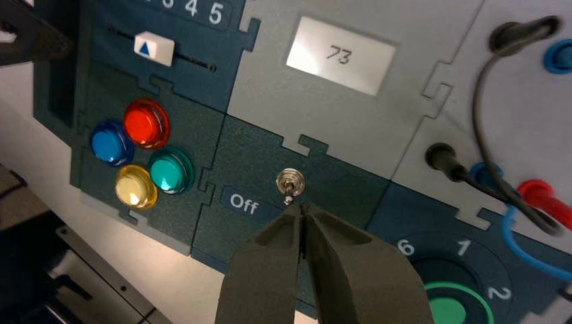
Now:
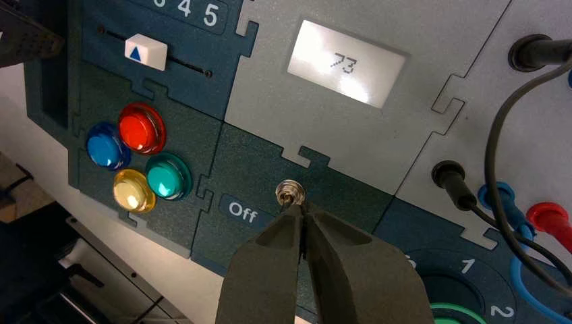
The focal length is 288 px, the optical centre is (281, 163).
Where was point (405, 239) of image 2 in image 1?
[402, 224]
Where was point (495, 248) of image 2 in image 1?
[489, 228]
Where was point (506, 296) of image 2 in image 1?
[502, 279]
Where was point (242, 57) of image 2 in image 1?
[244, 52]
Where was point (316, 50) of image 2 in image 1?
[313, 44]
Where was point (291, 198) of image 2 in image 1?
[292, 186]
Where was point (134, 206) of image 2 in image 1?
[135, 202]
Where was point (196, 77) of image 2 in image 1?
[201, 72]
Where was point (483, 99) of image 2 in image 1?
[469, 83]
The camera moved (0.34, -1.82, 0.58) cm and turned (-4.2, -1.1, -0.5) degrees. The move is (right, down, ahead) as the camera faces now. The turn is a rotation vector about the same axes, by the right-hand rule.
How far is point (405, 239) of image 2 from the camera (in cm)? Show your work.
Match in image 1: (402, 224)
Lens distortion: small
Without the rotation = (402, 224) rotated by (4.2, 1.1, 0.5) degrees = (407, 204)
Parallax in y = 204 - 239 = -35 px
Pixels from centre = 204 - 163 = 41 px
Depth = (focal length * move down - pixels from centre * move ahead) / parallax = (288 * (-1.82) - 41 * 0.58) / (-35) = (-524.16 - 23.78) / (-35) = -547.94 / (-35) = 15.7 cm
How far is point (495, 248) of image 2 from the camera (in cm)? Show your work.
Match in image 1: (489, 228)
Lens distortion: small
Without the rotation = (489, 228) rotated by (4.2, 1.1, 0.5) degrees = (494, 209)
Parallax in y = 209 - 248 = -39 px
Pixels from centre = 209 - 163 = 46 px
Depth = (focal length * move down - pixels from centre * move ahead) / parallax = (288 * (-1.82) - 46 * 0.58) / (-39) = (-524.16 - 26.68) / (-39) = -550.84 / (-39) = 14.1 cm
